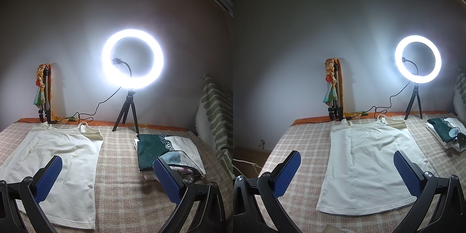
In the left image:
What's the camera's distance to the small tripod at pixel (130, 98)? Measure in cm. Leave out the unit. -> 50.4
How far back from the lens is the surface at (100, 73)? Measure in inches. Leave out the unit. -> 21.1
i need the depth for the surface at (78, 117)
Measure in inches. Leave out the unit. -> 24.2
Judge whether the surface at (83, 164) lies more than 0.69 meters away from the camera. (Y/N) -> N
